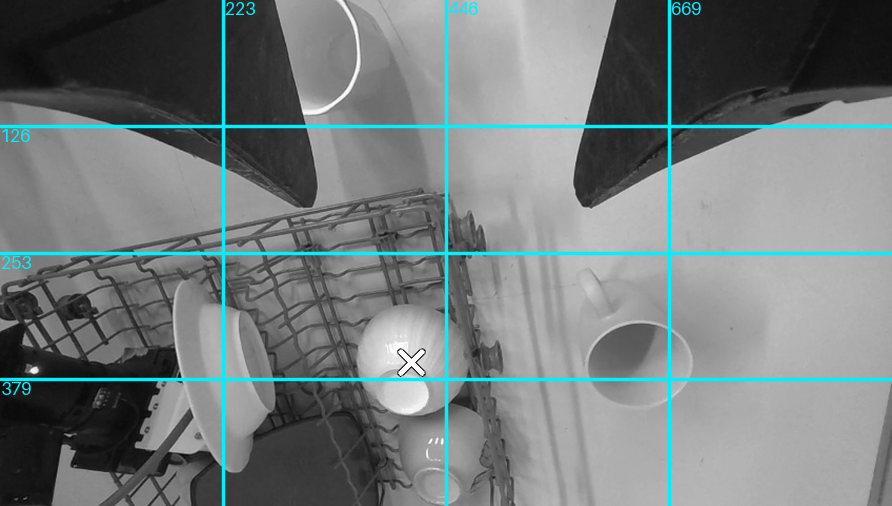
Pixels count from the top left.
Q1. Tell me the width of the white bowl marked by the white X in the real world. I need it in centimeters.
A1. about 10.7 cm

